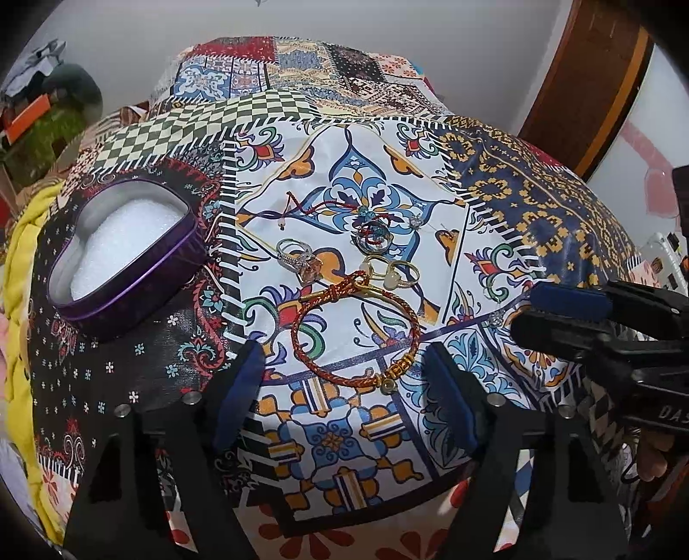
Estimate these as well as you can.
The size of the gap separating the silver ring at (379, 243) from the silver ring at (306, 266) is 0.027 meters.
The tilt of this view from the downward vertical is 38°.
